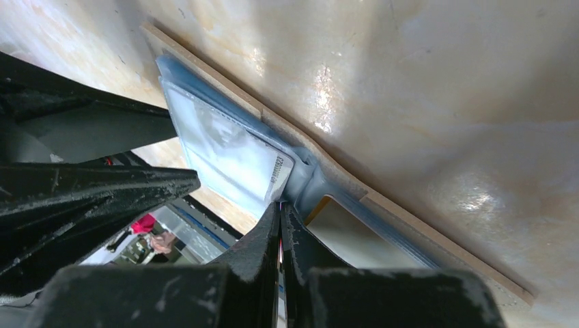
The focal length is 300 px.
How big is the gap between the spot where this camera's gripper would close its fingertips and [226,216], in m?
0.138

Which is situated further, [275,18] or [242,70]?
[242,70]

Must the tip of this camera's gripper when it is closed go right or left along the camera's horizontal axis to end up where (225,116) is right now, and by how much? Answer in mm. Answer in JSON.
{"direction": "left", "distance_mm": 19}

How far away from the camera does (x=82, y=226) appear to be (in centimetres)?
11.9

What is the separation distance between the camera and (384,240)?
3.89 inches

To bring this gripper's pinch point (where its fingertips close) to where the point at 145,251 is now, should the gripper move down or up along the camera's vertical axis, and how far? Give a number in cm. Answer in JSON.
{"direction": "down", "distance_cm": 95.1}

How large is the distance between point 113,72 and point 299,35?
16.0 centimetres

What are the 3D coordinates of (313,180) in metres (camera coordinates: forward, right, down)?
(0.106, 0.009, 0.005)

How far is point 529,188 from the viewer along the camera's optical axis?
0.062 metres

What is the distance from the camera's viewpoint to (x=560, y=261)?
0.230 ft

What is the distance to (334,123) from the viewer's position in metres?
0.086

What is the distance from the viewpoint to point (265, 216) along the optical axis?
0.118 metres

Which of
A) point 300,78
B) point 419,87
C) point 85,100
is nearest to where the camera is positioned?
point 419,87

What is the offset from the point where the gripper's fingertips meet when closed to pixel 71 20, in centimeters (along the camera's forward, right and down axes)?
(1.2, -11.7, -10.1)

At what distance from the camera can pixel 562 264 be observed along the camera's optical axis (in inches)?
2.77

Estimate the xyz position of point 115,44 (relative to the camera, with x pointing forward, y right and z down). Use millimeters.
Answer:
(147, -88, -61)

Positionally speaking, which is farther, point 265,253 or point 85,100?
point 85,100

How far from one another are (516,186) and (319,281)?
0.056m

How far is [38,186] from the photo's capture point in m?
0.089

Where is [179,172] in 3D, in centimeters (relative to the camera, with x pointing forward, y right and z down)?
(12.6, -4.7, 0.3)

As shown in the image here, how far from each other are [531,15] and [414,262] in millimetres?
78

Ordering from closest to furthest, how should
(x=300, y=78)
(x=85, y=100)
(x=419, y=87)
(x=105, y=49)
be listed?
1. (x=419, y=87)
2. (x=300, y=78)
3. (x=85, y=100)
4. (x=105, y=49)

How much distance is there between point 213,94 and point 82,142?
0.072 metres

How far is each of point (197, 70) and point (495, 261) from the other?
0.368 feet

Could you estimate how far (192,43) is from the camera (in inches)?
4.04
